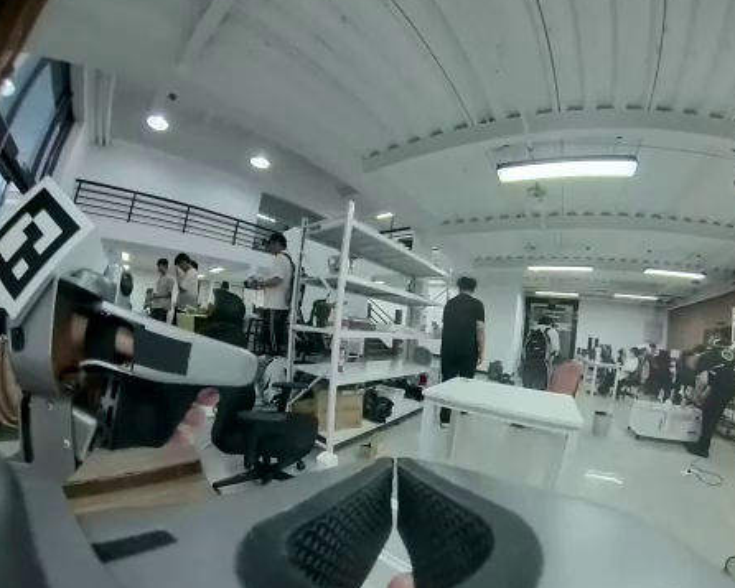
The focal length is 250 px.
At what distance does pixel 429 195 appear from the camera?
11.268 ft

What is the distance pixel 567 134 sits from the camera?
1451 millimetres

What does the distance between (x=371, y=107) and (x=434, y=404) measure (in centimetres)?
244.5

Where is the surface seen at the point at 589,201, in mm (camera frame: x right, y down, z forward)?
(2818, -1328, 2467)

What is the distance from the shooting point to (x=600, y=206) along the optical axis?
96.56 inches

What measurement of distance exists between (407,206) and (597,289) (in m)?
4.555

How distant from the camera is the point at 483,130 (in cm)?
187.7

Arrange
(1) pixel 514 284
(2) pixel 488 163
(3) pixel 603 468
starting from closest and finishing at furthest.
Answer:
(3) pixel 603 468 < (2) pixel 488 163 < (1) pixel 514 284

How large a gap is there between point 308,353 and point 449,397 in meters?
2.934

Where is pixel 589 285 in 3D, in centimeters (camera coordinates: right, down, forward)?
(482.0, -35.8, 425.1)

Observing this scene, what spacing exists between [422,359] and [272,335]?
1.971 metres

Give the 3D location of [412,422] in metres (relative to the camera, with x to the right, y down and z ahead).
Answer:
(0.523, 1.513, 2.622)

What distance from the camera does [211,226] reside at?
6.535 m

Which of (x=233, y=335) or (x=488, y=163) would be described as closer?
(x=233, y=335)

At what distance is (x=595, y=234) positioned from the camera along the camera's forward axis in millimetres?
3146

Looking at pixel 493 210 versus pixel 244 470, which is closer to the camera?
pixel 244 470

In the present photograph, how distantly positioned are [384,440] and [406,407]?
578mm

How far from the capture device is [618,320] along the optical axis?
378.6cm

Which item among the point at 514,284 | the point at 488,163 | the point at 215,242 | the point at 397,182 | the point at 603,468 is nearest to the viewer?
the point at 603,468

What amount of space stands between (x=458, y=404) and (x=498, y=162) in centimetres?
257.6

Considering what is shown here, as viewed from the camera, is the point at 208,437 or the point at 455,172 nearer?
the point at 208,437

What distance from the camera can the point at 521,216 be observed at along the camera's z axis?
3389 mm

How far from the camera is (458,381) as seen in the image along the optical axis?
1551 mm
